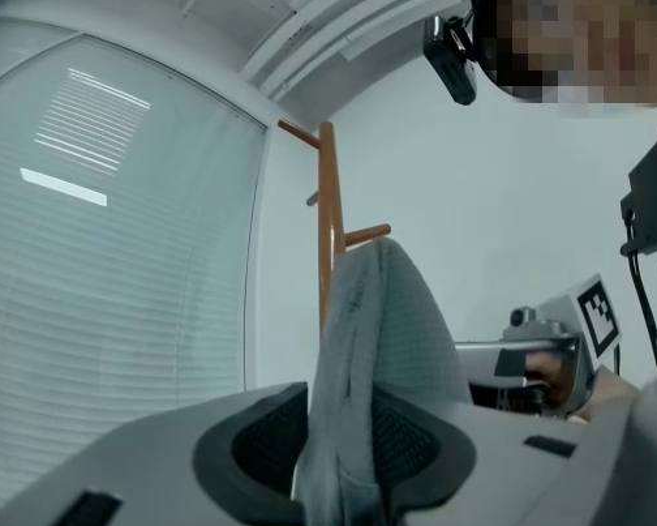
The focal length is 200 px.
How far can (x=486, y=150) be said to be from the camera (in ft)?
1.455

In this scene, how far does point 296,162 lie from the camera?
0.944 meters

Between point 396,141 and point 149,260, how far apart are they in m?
0.872

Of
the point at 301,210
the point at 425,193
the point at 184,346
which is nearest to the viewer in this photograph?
the point at 184,346

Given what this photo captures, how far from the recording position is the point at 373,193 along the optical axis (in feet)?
2.273

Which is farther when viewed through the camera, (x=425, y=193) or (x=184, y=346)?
(x=425, y=193)

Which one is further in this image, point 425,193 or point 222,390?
point 425,193

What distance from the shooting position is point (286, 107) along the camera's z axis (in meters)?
1.109

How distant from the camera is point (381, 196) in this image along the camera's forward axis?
667 mm

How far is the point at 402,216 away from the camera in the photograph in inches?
23.19

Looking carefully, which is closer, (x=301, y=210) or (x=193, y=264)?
(x=193, y=264)

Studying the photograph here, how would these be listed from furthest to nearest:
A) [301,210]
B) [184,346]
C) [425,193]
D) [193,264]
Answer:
[301,210], [425,193], [193,264], [184,346]

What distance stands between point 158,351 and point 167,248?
0.754 feet

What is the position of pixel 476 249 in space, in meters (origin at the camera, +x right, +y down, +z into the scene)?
(0.363, -0.041, 0.419)

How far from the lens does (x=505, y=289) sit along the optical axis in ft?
1.151

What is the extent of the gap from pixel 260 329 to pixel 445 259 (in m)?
0.510

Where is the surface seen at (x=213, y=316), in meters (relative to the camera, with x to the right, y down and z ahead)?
(-0.270, 0.119, 0.410)

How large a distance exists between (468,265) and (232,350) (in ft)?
1.983

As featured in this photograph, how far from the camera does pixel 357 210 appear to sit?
71.3 centimetres

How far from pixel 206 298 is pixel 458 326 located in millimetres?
596

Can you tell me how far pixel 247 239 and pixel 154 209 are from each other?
0.260 m

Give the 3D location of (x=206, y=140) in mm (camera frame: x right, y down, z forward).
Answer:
(-414, -432, 573)

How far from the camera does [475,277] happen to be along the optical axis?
15.91 inches
